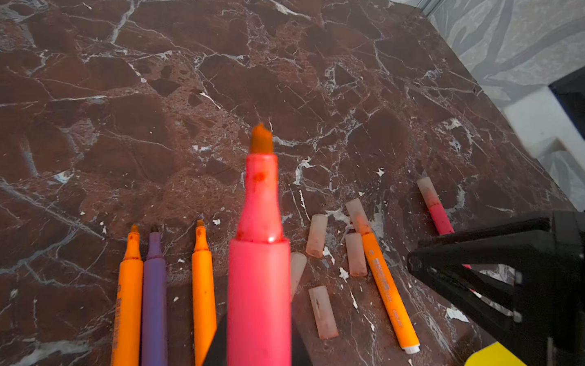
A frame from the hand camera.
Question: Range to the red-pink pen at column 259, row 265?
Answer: 6.1 centimetres

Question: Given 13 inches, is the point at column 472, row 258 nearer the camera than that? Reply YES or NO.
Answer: YES

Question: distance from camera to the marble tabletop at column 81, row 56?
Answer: 24.4 centimetres

